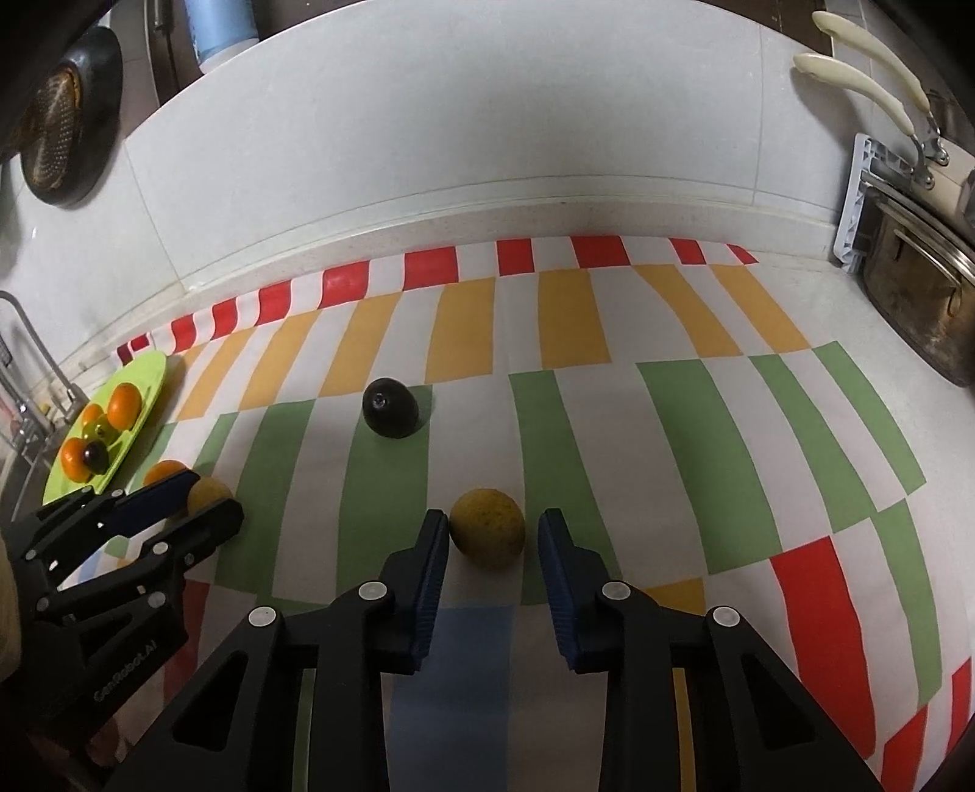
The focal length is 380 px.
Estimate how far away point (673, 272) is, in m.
0.245
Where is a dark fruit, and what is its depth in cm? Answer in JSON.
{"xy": [390, 410], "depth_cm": 16.2}
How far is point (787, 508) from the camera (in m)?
0.121
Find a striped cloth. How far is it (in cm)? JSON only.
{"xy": [634, 386], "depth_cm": 17.7}
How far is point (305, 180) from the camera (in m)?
0.234
